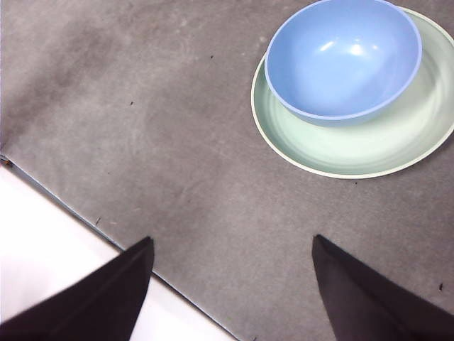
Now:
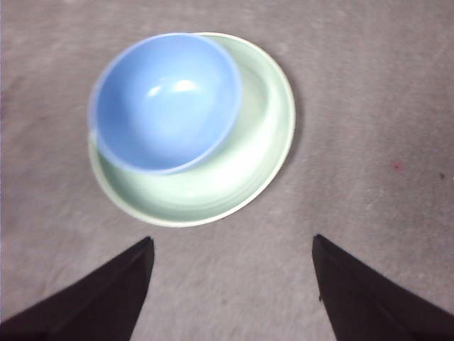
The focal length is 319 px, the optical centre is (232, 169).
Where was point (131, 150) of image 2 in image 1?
[287, 98]
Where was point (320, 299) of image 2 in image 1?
[440, 287]
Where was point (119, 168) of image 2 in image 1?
[269, 113]
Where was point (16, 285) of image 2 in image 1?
[158, 184]
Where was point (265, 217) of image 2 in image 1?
[401, 194]
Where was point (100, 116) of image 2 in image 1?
[272, 60]
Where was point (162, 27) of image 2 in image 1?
out of view
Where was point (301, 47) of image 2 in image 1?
out of view
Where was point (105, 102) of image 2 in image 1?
[278, 49]
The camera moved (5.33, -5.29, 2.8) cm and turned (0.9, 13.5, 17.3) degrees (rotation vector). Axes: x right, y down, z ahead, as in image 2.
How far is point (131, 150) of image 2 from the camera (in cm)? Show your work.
Same point in image 1: (287, 98)
Lens distortion: small
With the camera's turn undone = (287, 98) rotated by (-0.9, -13.5, -17.3) degrees = (190, 102)
Shift in x = 190 - 131 = 59 px
Pixels from centre = 190 - 232 = -42 px
Depth = (focal length * move right - pixels from centre * move ahead) / shift = (319 * 5.33 - (-42) * 2.8) / 59 = (1700.27 - (-117.6)) / 59 = 1817.87 / 59 = 30.8 cm
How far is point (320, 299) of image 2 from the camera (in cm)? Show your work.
Same point in image 1: (440, 287)
Lens distortion: small
With the camera's turn undone = (440, 287) rotated by (-0.9, -13.5, -17.3) degrees = (369, 229)
Shift in y = 229 - 299 = -70 px
Pixels from centre = 229 - 169 = 60 px
Depth = (focal length * move down - pixels from centre * move ahead) / shift = (319 * (-5.29) - 60 * 2.8) / (-70) = (-1687.51 - 168) / (-70) = -1855.51 / (-70) = 26.5 cm
